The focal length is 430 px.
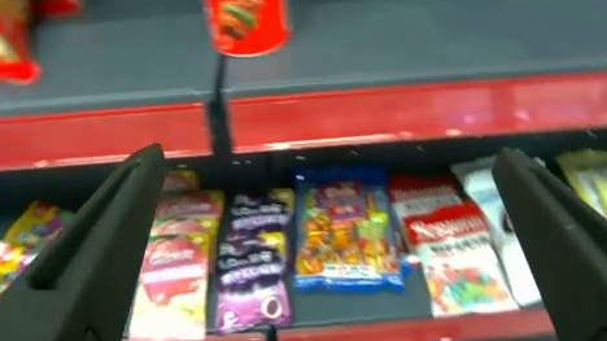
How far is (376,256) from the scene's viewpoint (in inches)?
25.66

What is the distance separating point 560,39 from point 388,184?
1.504 feet

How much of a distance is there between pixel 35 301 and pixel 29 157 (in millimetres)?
306

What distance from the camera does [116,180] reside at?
0.11 m

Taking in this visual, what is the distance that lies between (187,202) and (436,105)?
0.55 metres

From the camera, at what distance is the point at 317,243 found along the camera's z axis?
0.67 metres

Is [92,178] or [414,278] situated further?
[92,178]

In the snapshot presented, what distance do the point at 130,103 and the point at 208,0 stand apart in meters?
0.10

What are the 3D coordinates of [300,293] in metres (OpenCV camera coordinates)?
(-0.005, 0.186, 0.640)

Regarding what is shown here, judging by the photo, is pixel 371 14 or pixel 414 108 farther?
pixel 371 14

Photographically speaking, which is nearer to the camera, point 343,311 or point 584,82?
point 584,82

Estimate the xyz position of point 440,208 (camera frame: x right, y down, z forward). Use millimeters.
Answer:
(225, 62, 702)

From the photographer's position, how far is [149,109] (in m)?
0.31

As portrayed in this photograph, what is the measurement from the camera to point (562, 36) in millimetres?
352

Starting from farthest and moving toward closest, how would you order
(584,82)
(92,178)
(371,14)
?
(92,178) > (371,14) > (584,82)

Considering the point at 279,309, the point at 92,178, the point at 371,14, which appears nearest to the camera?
the point at 371,14

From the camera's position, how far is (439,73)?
31.9cm

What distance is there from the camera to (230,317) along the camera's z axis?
616mm

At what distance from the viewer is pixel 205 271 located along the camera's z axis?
65.3cm

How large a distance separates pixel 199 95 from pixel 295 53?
87 millimetres

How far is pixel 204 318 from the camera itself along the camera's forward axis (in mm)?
622

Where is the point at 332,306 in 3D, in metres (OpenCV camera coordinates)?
(0.043, 0.202, 0.627)

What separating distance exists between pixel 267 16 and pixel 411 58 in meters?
0.12
